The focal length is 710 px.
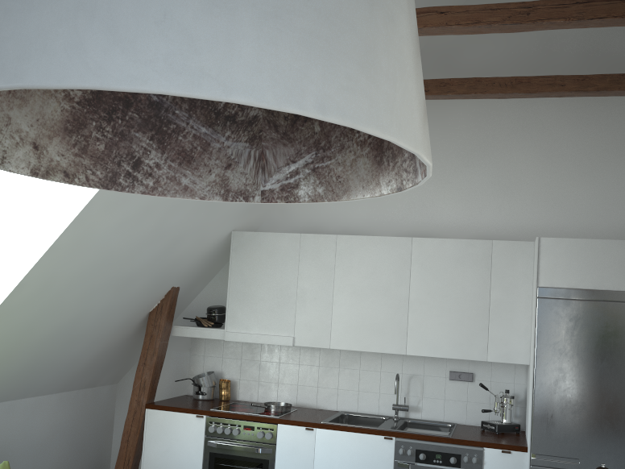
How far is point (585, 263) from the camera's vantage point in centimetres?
492

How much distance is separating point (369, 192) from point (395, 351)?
4424 millimetres

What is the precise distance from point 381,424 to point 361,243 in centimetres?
151

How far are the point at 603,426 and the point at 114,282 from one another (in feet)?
11.4

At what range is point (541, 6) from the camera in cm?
419

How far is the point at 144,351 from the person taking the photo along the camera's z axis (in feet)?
19.2

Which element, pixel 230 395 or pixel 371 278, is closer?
pixel 371 278

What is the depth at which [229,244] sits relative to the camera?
6126 millimetres

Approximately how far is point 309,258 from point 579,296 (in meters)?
2.04

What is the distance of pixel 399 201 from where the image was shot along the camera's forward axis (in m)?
6.07

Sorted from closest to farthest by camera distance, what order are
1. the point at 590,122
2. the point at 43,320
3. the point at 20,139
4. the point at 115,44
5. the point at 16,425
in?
the point at 115,44, the point at 20,139, the point at 43,320, the point at 16,425, the point at 590,122

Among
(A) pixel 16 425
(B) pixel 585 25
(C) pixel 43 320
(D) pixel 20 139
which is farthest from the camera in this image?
(A) pixel 16 425

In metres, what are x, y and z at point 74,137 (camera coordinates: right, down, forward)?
(-0.41, -0.17, 1.24)

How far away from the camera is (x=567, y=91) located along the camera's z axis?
17.7 ft

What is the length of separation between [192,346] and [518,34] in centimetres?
388

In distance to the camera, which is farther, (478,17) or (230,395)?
(230,395)

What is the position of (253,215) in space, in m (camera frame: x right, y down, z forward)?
(-0.50, -0.16, 6.06)

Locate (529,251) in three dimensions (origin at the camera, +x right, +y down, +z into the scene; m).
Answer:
(1.60, 0.13, 5.31)

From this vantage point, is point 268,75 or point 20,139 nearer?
point 268,75

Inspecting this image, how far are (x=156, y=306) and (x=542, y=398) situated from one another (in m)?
3.07

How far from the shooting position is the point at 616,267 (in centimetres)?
487

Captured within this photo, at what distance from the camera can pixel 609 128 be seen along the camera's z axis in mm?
5711

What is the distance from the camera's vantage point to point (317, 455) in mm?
5250
